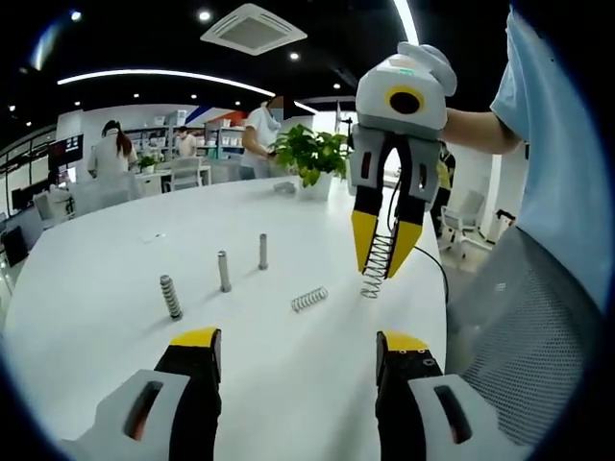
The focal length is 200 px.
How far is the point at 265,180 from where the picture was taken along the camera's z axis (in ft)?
4.655

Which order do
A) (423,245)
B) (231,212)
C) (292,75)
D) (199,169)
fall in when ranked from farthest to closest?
(292,75) → (199,169) → (231,212) → (423,245)

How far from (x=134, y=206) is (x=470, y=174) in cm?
546.3

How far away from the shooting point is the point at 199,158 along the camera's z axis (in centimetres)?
260.6

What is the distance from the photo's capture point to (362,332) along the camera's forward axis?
21.3cm

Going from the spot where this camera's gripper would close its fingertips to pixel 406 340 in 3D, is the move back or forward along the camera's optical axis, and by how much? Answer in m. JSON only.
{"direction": "back", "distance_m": 0.026}

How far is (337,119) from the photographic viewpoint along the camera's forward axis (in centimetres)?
193.3

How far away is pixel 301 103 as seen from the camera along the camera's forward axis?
5.100 metres

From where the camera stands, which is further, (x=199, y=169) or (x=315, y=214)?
(x=199, y=169)

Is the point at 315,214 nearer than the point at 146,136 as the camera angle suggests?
Yes

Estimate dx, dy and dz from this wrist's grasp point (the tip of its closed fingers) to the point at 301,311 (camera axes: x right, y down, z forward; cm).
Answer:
(-0.5, 3.2, 12.7)

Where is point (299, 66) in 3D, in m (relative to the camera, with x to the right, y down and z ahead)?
(-0.069, -3.745, 3.231)

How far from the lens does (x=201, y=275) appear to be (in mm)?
290

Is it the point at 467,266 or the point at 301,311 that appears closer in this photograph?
the point at 301,311

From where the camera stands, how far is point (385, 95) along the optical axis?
111mm

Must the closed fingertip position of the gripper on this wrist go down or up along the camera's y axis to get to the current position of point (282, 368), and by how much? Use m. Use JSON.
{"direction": "down", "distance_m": 0.064}

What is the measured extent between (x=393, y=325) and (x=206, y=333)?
0.722ft

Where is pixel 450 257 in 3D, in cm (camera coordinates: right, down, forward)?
(199.3, 25.6, 220.4)

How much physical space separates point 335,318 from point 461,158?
5314 mm

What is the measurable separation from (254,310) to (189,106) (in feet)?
21.110

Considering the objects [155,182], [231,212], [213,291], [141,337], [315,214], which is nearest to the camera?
[141,337]

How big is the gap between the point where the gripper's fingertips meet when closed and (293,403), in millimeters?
82

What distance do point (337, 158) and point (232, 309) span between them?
734mm

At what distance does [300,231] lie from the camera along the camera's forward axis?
50.3 centimetres

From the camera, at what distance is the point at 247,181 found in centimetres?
130.6

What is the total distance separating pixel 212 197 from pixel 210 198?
0.060 feet

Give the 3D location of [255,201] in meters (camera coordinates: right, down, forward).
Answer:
(-0.189, -0.150, 0.785)
